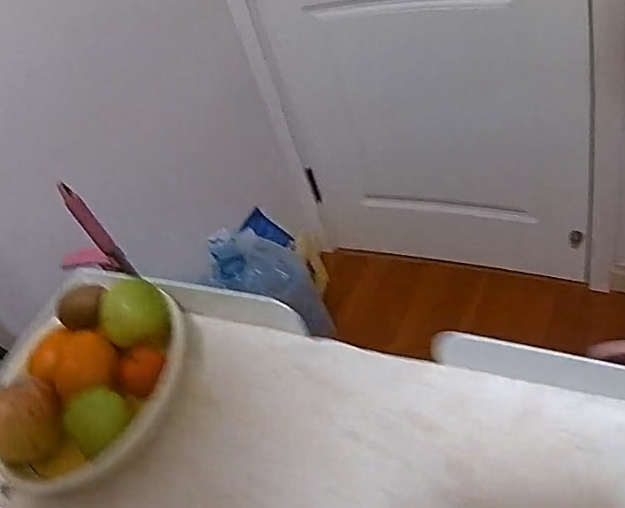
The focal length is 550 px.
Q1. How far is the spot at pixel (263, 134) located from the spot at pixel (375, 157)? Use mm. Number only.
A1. 303

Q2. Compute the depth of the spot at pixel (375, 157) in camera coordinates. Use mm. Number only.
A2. 1376

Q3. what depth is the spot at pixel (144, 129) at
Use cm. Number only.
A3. 110.5

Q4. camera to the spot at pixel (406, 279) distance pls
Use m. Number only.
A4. 1.496

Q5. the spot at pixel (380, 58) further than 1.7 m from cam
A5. No.

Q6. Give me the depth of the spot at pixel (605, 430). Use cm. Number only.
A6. 25.8

